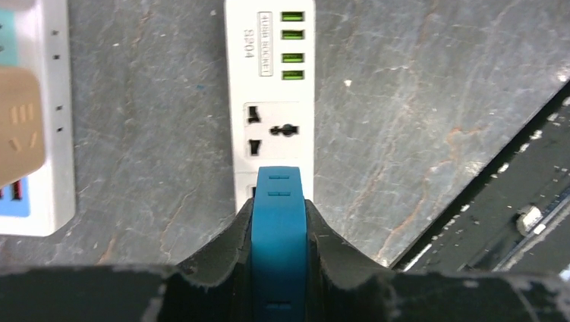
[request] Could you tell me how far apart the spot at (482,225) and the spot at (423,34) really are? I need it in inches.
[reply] Best guess: 6.2 inches.
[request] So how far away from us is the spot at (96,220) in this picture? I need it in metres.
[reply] I'd say 0.230 metres.
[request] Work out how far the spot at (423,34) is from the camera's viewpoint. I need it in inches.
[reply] 8.6 inches or so.
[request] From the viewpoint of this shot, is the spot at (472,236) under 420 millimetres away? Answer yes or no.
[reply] Yes.
